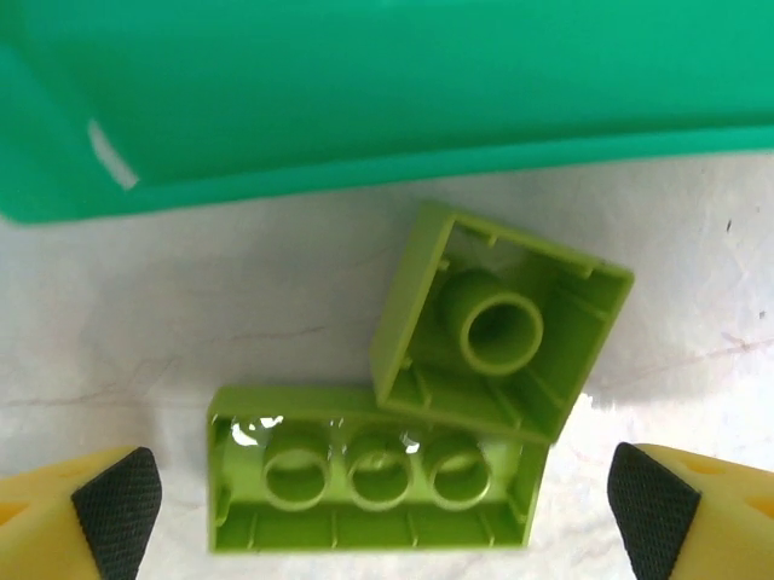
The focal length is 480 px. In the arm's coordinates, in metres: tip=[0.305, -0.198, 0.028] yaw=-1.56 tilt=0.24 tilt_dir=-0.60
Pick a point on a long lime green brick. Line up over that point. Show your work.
Long lime green brick: at (376, 485)
Going straight down, the gripper lands at: (384, 471)
Offset right in the picture ≈ -0.002 m
Offset up in the picture ≈ -0.004 m
Picture right, in the arm's axes = (cos(yaw), sin(yaw)) = (cos(-1.56), sin(-1.56)) = (0.011, -1.000)
Picture up, in the arm's axes = (-sin(yaw), cos(yaw)) = (1.000, 0.011)
Move = offset right · picture right + offset up · picture up = -0.002 · (0.011, -1.000) + (-0.004) · (1.000, 0.011) = (-0.004, 0.002) m
New position = tip + move = (0.305, -0.198) + (-0.004, 0.002) = (0.301, -0.196) m
Length of the move = √((-0.004)² + 0.002²) = 0.004 m
Lined up already (within 0.02 m)? 0.004 < 0.02, so yes
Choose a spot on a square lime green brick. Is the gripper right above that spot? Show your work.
Square lime green brick: at (502, 319)
Going straight down, the gripper lands at: (384, 471)
Offset right in the picture ≈ 0.018 m
Offset up in the picture ≈ 0.032 m
Picture right, in the arm's axes = (cos(yaw), sin(yaw)) = (cos(-1.56), sin(-1.56)) = (0.011, -1.000)
Picture up, in the arm's axes = (-sin(yaw), cos(yaw)) = (1.000, 0.011)
Move = offset right · picture right + offset up · picture up = 0.018 · (0.011, -1.000) + 0.032 · (1.000, 0.011) = (0.032, -0.018) m
New position = tip + move = (0.305, -0.198) + (0.032, -0.018) = (0.337, -0.216) m
Length of the move = √(0.032² + (-0.018)²) = 0.037 m
Lined up (within 0.02 m)? 0.037 ≥ 0.02, so no
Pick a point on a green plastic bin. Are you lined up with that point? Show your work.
Green plastic bin: at (364, 98)
Going straight down, the gripper lands at: (384, 471)
Offset right in the picture ≈ -0.002 m
Offset up in the picture ≈ 0.069 m
Picture right, in the arm's axes = (cos(yaw), sin(yaw)) = (cos(-1.56), sin(-1.56)) = (0.011, -1.000)
Picture up, in the arm's axes = (-sin(yaw), cos(yaw)) = (1.000, 0.011)
Move = offset right · picture right + offset up · picture up = -0.002 · (0.011, -1.000) + 0.069 · (1.000, 0.011) = (0.069, 0.003) m
New position = tip + move = (0.305, -0.198) + (0.069, 0.003) = (0.374, -0.195) m
Length of the move = √(0.069² + 0.003²) = 0.069 m
Lined up (within 0.02 m)? 0.069 ≥ 0.02, so no
